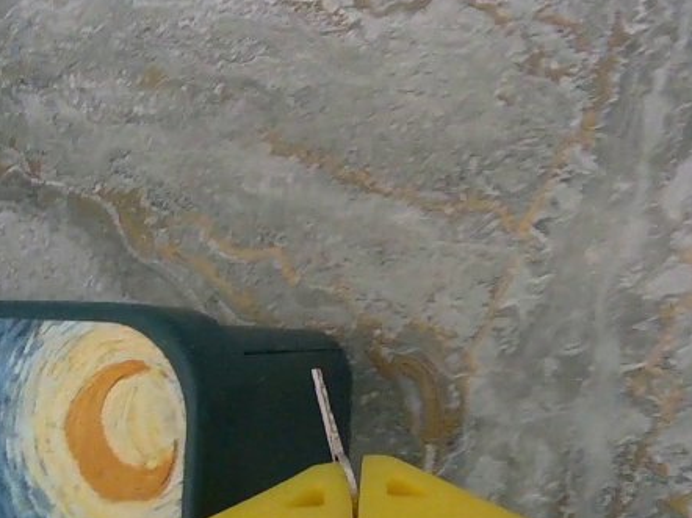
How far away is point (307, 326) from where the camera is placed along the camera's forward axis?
16.0 cm

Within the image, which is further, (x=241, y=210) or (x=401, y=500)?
(x=241, y=210)

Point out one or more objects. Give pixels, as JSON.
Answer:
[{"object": "key", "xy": [331, 428]}]

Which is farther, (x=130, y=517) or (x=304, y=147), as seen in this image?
(x=304, y=147)

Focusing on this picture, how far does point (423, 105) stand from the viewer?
158 mm

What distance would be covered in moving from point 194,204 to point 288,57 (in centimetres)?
4.9

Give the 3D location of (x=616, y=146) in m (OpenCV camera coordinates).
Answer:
(0.063, -0.026, 0.143)

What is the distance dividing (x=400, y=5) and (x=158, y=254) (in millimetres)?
96

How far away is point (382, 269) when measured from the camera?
0.156 meters

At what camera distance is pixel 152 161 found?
0.596 ft

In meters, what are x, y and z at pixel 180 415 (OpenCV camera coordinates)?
(-0.023, 0.022, 0.084)

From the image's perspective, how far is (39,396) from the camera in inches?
3.59

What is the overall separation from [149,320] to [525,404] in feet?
0.301

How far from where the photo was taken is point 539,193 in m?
0.147

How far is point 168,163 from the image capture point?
0.180 m

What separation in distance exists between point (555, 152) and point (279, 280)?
77 mm

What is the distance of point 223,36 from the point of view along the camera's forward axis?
7.07 inches

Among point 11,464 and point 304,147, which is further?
point 304,147
